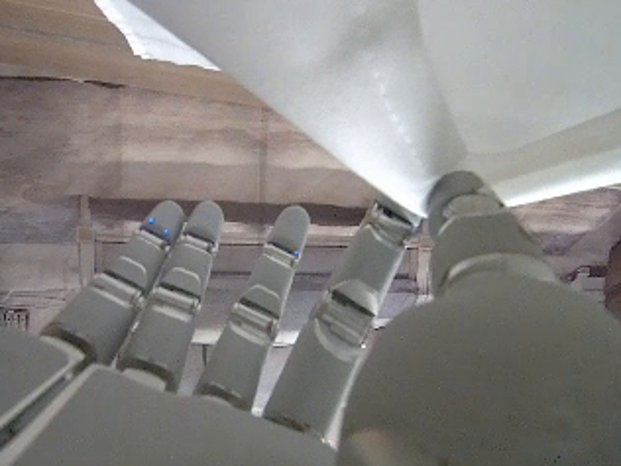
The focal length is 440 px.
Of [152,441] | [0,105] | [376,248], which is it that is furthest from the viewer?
[0,105]

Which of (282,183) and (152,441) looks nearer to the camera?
(152,441)

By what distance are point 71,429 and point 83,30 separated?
45.9 cm

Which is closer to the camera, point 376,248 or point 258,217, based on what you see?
point 376,248

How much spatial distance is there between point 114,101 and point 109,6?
38.7 centimetres

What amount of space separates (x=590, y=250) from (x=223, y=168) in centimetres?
76.0

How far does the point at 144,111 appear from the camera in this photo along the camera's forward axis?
711 millimetres

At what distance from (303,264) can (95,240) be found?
1.196 ft

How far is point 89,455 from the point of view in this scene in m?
0.053

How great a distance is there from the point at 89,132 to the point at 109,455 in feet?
2.436

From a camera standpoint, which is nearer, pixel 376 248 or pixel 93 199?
pixel 376 248

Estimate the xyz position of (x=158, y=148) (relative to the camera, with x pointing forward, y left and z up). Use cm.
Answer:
(72.0, 25.7, 12.9)

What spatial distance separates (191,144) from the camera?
2.412ft

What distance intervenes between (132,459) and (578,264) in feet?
3.523

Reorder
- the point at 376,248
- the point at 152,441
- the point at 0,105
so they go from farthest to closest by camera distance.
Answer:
the point at 0,105 → the point at 376,248 → the point at 152,441

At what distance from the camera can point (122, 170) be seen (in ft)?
2.315

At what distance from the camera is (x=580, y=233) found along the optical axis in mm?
974

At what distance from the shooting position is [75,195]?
69.2cm

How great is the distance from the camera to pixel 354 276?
0.449ft

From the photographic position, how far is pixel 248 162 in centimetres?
76.5

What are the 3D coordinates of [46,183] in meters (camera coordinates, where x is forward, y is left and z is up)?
(0.682, 0.441, 0.076)

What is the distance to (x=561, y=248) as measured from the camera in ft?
3.122

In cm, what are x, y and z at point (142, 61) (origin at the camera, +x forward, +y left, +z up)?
(53.1, 20.6, 18.9)
